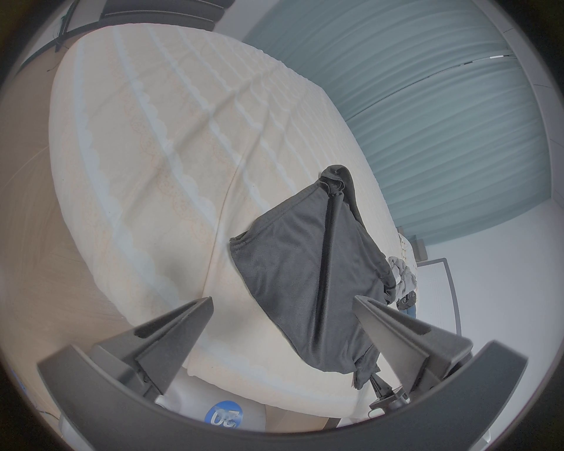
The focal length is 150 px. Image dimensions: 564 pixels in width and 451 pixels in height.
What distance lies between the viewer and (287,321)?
16.0 cm

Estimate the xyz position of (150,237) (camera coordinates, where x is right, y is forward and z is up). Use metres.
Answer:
(-0.106, 0.099, -0.010)

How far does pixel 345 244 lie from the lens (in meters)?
0.31

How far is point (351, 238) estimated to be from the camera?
337mm

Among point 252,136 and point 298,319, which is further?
point 252,136

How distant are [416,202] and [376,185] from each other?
0.76m

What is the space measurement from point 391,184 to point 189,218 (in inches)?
69.34

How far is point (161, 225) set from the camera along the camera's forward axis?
0.11m

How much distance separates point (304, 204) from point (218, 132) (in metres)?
0.17

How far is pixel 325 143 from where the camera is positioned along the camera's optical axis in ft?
1.41

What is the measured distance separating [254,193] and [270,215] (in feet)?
0.11

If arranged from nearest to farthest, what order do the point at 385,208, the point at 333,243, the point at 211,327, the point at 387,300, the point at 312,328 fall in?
the point at 211,327, the point at 312,328, the point at 333,243, the point at 387,300, the point at 385,208

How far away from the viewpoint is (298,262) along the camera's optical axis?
0.20m

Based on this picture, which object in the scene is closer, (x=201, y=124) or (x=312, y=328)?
(x=201, y=124)

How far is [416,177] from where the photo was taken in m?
1.16

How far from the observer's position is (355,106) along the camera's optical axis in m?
1.11

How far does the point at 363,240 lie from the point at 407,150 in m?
1.39

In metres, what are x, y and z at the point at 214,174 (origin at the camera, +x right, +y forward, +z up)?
(-0.074, 0.156, 0.056)

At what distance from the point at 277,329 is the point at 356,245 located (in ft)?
0.94

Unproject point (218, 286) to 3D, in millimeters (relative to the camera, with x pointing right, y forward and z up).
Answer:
(-57, 126, -55)

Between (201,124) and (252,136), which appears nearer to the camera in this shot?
(201,124)

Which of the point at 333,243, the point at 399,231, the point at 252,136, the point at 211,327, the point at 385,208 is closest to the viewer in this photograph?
the point at 211,327

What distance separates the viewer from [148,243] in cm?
9.7
